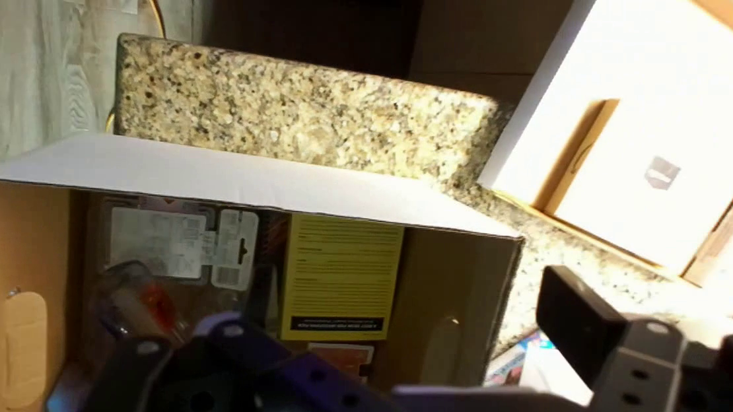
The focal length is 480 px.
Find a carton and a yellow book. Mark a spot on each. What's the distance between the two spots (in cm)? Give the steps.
Carton: at (4, 263), depth: about 33.1 cm
Yellow book: at (341, 265), depth: about 56.7 cm
Offset in the image plane: about 24.1 cm
Depth offset = 56.7 - 33.1 = 23.6 cm
Straight-line distance = sqrt(offset in the image plane^2 + depth offset^2) = sqrt(24.1^2 + 23.6^2) = 33.7 cm
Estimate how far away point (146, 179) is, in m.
0.342
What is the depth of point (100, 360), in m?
0.505
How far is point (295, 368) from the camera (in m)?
0.095
